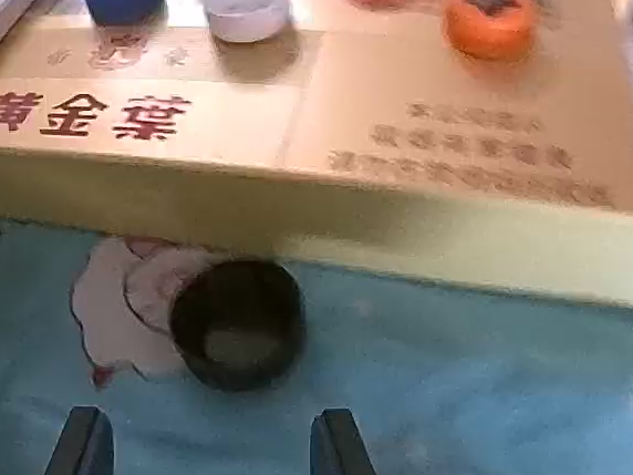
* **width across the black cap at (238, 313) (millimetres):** 31
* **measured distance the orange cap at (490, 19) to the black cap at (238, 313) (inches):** 4.6
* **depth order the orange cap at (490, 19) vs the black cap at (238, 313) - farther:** orange cap
